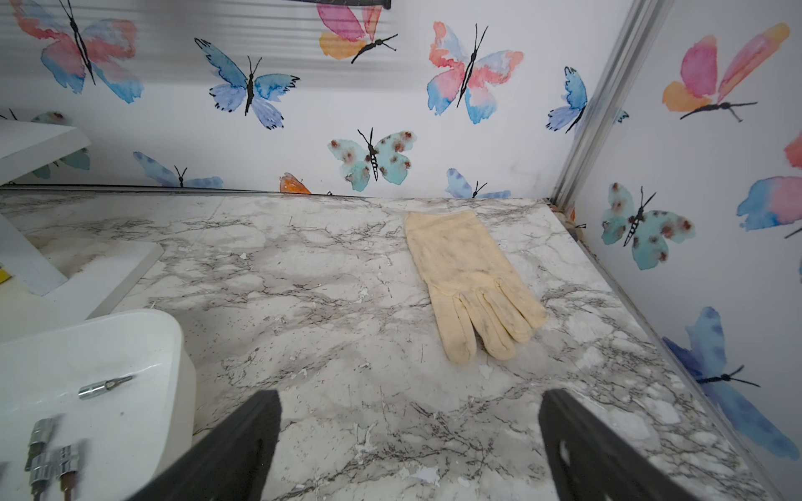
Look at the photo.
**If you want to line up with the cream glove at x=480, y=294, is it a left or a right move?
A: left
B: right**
B

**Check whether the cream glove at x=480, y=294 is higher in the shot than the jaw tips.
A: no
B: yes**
B

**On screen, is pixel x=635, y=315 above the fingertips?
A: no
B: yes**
B

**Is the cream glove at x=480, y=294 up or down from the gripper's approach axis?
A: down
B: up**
A

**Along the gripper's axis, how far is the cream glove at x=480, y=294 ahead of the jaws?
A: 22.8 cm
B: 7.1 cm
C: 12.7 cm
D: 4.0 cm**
A

